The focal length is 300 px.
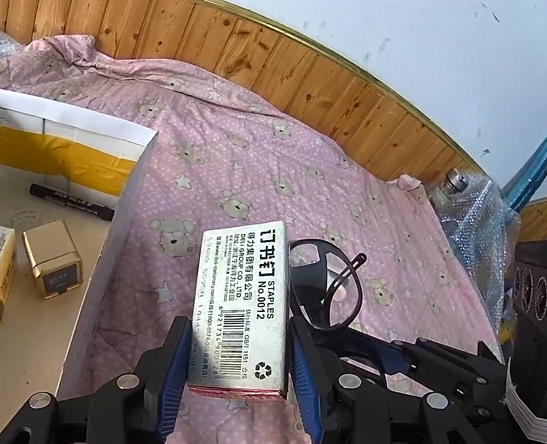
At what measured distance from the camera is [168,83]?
22.02 inches

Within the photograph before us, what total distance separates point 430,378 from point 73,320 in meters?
0.29

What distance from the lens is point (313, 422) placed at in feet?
0.22

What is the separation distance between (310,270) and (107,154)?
0.24 metres

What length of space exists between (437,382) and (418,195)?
73.1 centimetres

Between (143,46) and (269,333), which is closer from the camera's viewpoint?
(269,333)

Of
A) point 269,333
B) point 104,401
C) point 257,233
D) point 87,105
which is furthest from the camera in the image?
point 87,105

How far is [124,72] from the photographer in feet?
1.69

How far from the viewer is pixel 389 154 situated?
0.78 m

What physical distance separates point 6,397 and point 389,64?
85.0 cm

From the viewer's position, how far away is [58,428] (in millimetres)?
49

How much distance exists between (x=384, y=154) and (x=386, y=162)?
0.096 ft

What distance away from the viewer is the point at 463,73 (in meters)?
0.60

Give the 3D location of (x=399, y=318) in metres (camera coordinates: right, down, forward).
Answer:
(0.219, 0.158, 0.462)

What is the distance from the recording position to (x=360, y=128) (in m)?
0.72

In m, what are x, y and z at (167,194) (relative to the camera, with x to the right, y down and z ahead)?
(-0.143, -0.039, 0.389)

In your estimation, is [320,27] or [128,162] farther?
[320,27]

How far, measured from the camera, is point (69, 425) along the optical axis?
5.1cm

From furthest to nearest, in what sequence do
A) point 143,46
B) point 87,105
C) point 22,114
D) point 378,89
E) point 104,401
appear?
point 378,89, point 143,46, point 87,105, point 22,114, point 104,401

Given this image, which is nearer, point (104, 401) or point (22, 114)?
point (104, 401)

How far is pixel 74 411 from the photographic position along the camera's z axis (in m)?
0.06

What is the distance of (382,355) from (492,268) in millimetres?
891

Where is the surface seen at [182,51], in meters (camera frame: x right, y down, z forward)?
(-0.180, -0.371, 0.547)
